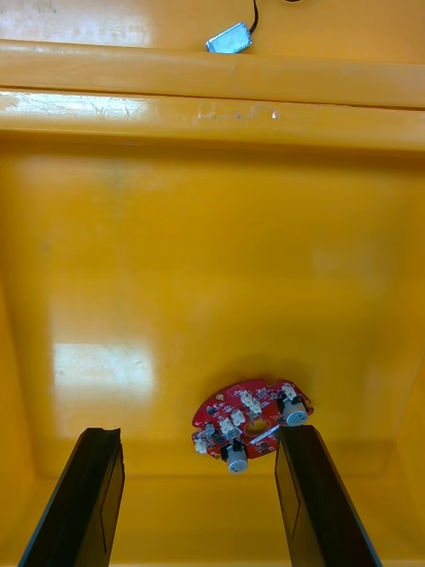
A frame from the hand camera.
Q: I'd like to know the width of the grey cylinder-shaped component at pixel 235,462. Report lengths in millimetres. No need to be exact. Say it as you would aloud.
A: Fifteen millimetres
